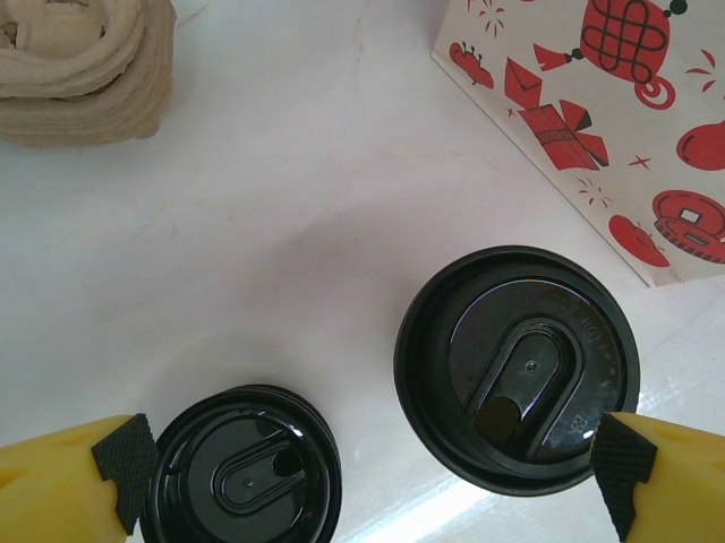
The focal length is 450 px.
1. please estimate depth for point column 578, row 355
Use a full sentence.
The distance from the camera to point column 578, row 355 is 150 mm.
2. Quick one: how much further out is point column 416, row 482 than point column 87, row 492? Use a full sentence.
The distance from the camera to point column 416, row 482 exceeds that to point column 87, row 492 by 181 mm.
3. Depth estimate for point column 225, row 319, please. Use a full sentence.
Point column 225, row 319 is at a depth of 264 mm.
